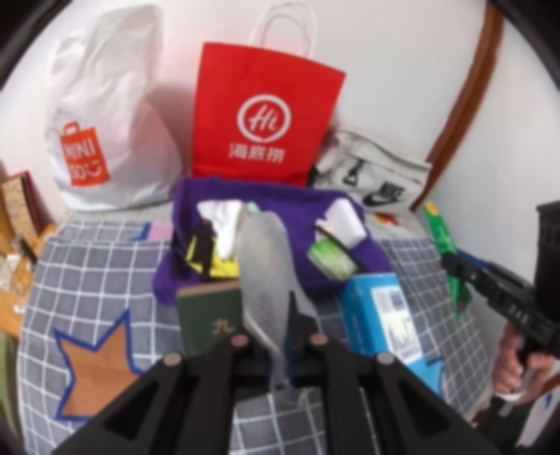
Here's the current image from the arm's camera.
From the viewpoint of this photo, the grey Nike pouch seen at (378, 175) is 419 mm away.
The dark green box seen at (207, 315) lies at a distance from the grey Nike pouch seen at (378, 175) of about 429 mm.
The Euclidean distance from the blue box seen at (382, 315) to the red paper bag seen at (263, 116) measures 340 mm.
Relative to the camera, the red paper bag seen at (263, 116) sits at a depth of 301 mm.
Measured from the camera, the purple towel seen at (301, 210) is 416 mm away.
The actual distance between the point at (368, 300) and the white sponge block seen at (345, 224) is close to 151 mm.
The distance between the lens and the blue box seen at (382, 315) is 241 mm.
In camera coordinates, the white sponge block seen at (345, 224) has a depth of 360 mm.
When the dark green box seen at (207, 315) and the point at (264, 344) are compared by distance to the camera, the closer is the point at (264, 344).
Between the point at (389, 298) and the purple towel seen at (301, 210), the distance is 234 mm.
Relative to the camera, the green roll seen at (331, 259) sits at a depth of 318 mm.
